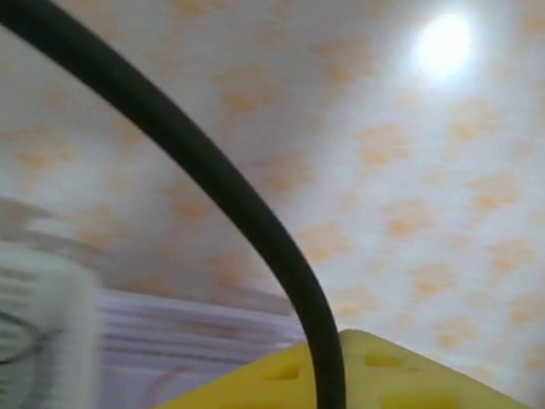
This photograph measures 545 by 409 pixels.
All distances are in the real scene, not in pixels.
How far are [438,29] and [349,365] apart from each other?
45.6 cm

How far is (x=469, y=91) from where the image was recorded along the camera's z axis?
0.511 meters

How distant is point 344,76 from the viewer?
0.497 m

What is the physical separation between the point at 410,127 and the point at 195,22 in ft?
0.722

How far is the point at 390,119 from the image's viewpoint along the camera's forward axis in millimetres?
523

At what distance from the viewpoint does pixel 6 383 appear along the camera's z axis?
499 millimetres

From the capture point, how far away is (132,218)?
56.4 cm

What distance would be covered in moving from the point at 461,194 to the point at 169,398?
1.142 ft

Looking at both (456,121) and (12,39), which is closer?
(12,39)

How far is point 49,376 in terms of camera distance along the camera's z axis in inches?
18.23

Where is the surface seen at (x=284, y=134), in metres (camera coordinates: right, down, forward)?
(0.012, -0.066, 0.525)

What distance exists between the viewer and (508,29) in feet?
1.574

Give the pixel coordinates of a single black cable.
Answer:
(171, 134)

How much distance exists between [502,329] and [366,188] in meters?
0.285

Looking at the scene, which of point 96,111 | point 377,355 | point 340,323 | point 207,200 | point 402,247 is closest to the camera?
point 377,355

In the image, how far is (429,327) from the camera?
2.216 feet

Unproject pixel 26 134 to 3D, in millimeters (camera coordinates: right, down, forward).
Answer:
(-212, -62, 510)

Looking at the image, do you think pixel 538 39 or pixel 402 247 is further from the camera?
pixel 402 247
